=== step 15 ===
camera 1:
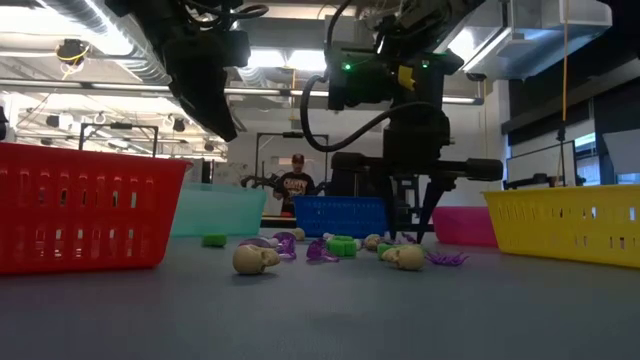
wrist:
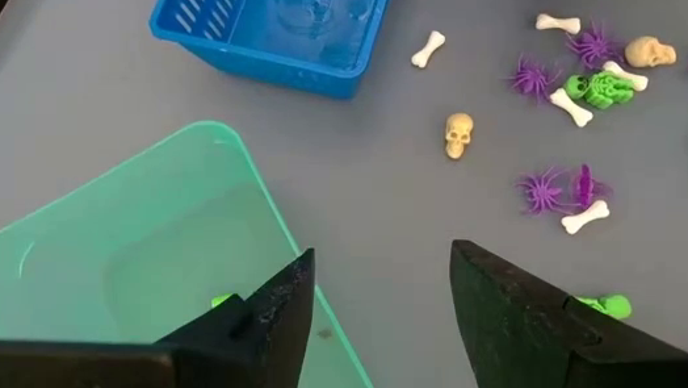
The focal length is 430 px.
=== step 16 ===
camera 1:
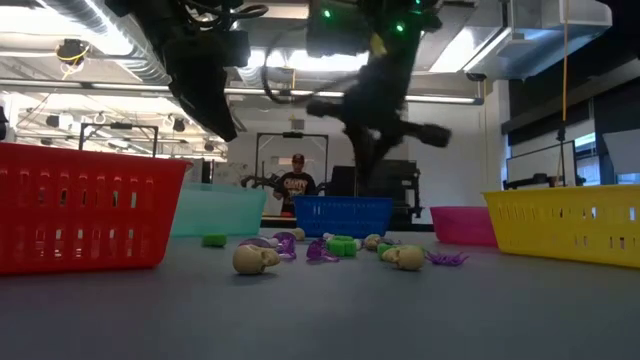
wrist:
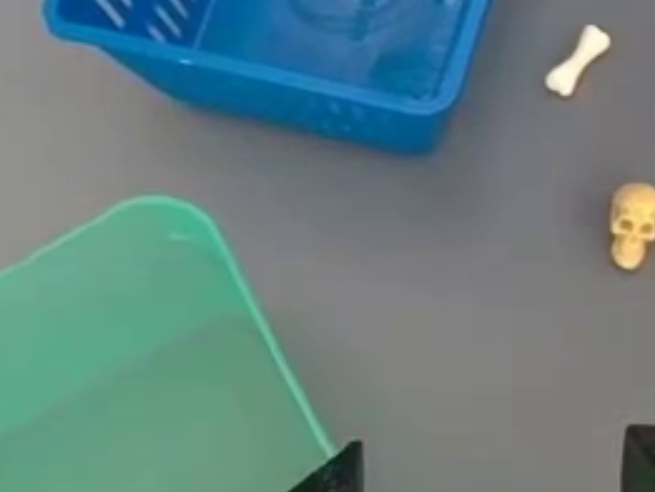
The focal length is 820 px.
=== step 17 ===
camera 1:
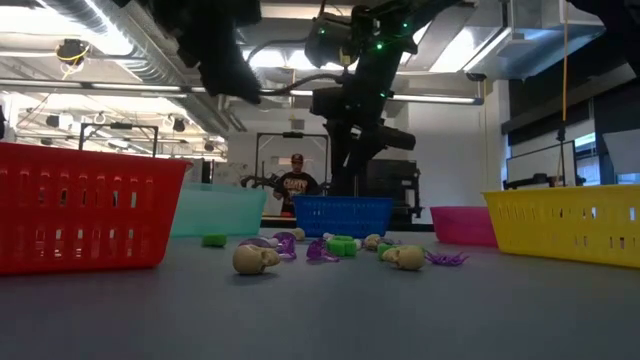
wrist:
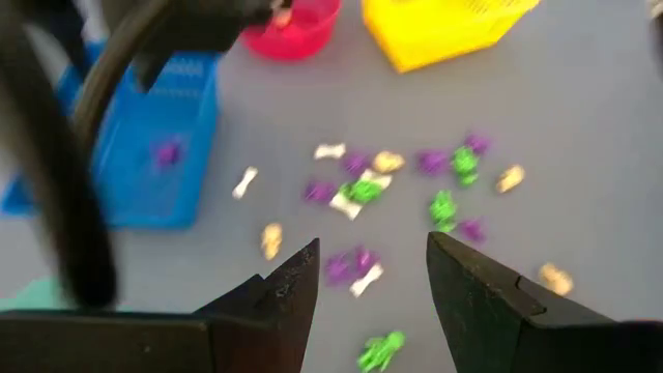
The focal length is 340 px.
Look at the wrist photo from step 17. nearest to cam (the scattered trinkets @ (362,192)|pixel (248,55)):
the scattered trinkets @ (362,192)
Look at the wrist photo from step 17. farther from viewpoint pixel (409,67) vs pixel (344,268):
pixel (409,67)
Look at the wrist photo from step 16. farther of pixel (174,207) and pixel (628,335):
pixel (628,335)
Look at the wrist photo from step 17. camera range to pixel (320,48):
35.2 cm
